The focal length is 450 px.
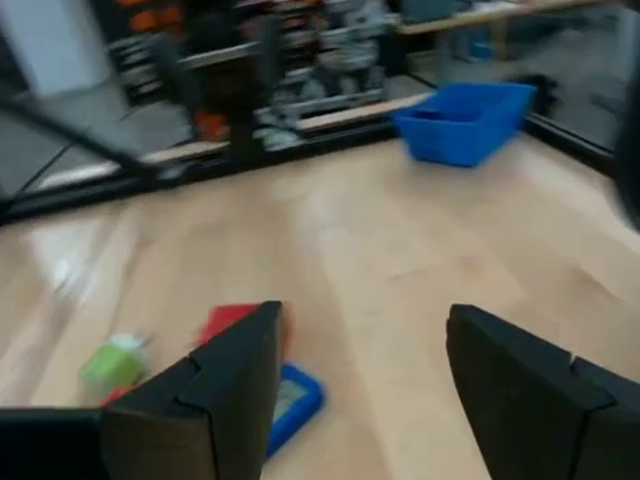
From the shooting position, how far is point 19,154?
3254 mm

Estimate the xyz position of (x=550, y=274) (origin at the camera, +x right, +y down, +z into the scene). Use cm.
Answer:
(17.7, 2.7, 33.8)

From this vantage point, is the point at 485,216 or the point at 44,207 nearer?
the point at 485,216

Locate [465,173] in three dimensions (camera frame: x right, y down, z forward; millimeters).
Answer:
(167, -76, 508)

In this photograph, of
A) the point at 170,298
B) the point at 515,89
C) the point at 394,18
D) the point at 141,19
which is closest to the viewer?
the point at 170,298

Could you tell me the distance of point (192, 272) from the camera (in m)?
0.429

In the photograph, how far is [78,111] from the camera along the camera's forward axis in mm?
4241

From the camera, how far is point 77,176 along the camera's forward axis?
0.678m

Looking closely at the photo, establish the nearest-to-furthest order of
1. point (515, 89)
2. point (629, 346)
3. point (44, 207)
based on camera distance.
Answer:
point (629, 346) → point (515, 89) → point (44, 207)

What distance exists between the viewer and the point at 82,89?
4512 mm

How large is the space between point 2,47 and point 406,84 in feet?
12.803

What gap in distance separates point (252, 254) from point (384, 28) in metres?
1.901

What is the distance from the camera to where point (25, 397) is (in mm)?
323

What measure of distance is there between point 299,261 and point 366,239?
0.224 feet

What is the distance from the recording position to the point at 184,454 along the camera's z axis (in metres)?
0.051

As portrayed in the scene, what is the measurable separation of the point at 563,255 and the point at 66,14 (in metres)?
5.137

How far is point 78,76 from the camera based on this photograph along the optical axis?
4501 mm

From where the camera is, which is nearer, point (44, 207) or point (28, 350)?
point (28, 350)

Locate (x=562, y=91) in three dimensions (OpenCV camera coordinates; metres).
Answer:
(1.643, -1.006, 2.982)

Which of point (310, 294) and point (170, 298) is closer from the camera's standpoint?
point (310, 294)

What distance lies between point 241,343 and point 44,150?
3.811 m

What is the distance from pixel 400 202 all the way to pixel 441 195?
0.146ft

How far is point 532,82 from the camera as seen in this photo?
23.82 inches
